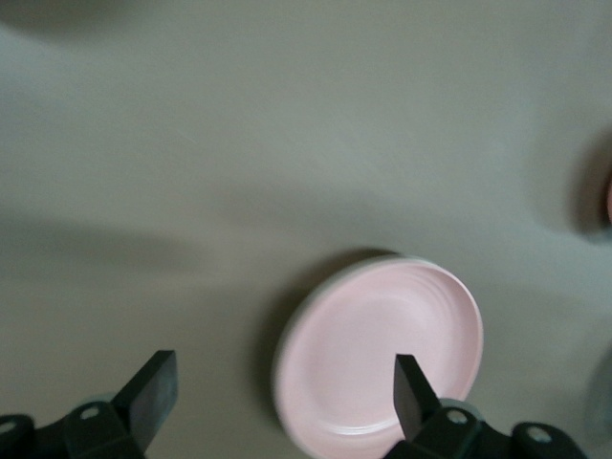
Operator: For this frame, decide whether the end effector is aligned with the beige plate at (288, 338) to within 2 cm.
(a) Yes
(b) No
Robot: b
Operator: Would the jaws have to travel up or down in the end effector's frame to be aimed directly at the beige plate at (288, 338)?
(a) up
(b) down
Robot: b
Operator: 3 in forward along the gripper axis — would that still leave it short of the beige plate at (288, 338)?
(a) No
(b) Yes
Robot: b
